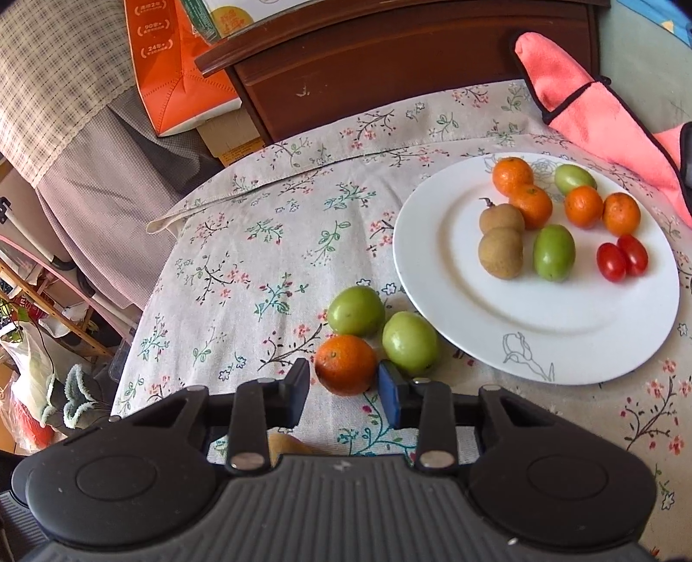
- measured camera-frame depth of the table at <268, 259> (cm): 26.8
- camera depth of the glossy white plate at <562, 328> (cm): 14.2
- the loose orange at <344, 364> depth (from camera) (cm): 14.6
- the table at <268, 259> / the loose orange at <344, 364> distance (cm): 15.0
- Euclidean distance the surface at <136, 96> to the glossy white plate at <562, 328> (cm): 62.8
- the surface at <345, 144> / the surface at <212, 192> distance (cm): 17.5
